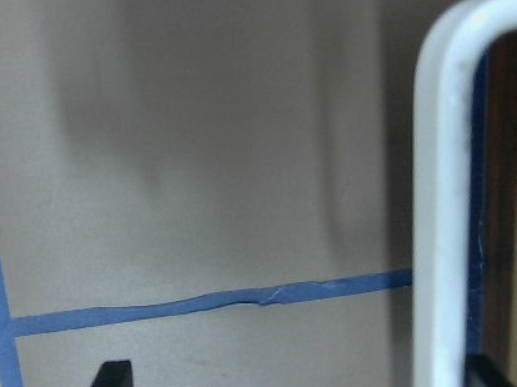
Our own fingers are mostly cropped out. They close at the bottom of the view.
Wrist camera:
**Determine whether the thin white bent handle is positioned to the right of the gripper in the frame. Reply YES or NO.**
YES

